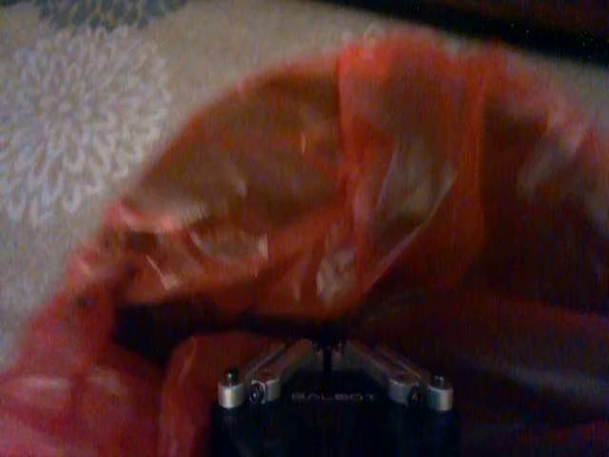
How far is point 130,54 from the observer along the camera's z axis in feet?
1.809

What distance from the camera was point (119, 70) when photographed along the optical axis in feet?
1.751

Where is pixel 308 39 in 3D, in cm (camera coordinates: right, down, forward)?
(-0.1, -26.8, 57.7)

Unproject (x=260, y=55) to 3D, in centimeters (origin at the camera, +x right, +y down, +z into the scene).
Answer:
(-8.8, -23.7, 55.7)

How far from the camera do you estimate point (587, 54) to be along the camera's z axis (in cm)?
56.7

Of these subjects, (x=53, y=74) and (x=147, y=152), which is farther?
(x=53, y=74)

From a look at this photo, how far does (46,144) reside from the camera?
465 mm

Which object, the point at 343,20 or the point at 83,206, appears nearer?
the point at 83,206

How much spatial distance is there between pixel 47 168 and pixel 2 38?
27.9cm

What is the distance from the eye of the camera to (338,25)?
0.596m

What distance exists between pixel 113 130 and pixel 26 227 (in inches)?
5.95

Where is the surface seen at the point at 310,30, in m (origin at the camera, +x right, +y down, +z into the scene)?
(0.002, -0.285, 0.588)

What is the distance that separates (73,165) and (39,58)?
0.726ft

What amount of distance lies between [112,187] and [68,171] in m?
0.071

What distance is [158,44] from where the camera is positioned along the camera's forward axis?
564 millimetres

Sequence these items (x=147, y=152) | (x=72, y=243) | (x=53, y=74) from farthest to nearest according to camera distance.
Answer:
1. (x=53, y=74)
2. (x=147, y=152)
3. (x=72, y=243)

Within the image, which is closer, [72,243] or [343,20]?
[72,243]

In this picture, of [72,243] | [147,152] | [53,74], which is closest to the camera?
[72,243]

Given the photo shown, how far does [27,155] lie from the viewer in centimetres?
45.5

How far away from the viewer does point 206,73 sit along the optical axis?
536 millimetres

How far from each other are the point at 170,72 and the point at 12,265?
31.0 cm

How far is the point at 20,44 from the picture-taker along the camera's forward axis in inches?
21.85

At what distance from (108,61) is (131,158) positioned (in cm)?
19.1
